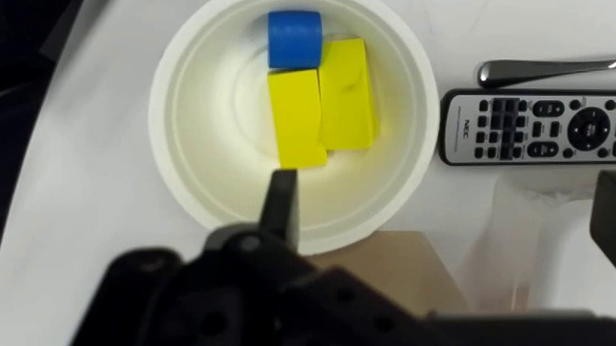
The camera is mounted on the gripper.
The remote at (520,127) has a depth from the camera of 34.9 cm.
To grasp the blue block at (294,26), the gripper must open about 3.0 cm.
